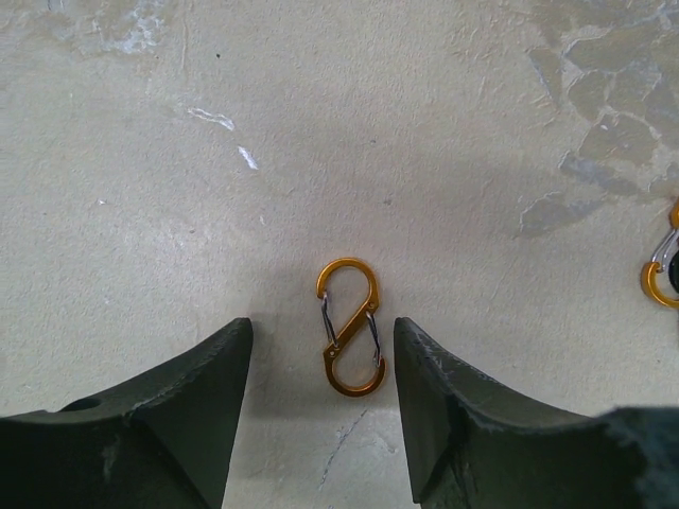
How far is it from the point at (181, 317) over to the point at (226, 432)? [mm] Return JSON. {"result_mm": 52}
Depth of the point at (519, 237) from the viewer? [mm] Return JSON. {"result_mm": 158}
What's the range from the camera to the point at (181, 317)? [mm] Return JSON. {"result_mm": 151}
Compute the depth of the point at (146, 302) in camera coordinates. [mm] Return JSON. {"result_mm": 150}
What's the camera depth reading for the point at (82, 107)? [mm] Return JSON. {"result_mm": 145}
